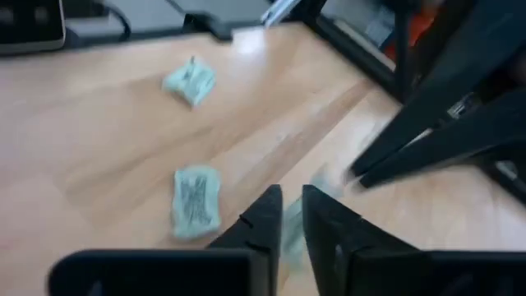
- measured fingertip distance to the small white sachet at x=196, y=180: 0.09 m
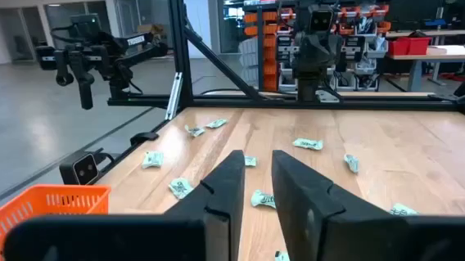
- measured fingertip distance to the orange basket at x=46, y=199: 0.33 m
